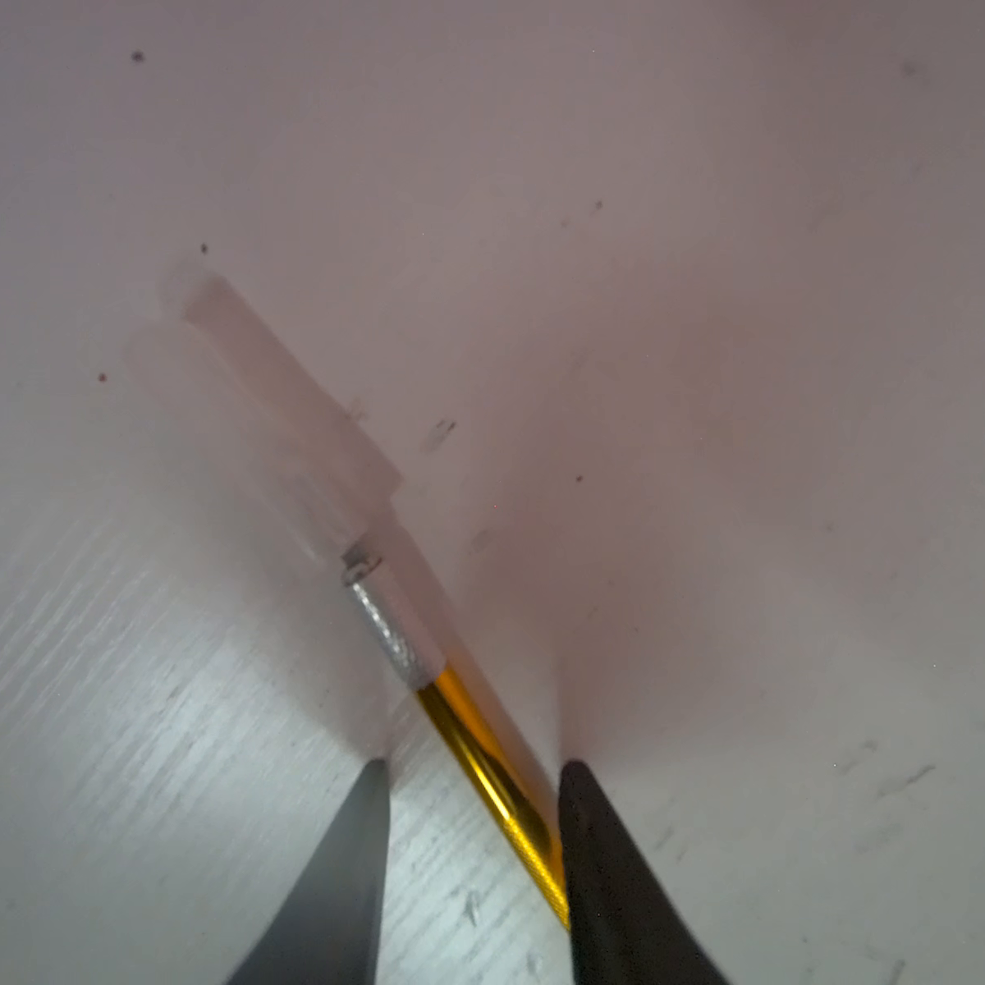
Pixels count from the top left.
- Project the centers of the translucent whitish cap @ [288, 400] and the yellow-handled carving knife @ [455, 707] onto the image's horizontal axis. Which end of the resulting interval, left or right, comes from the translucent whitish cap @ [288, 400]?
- left
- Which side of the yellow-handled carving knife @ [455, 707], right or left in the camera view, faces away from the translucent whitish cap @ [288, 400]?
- right
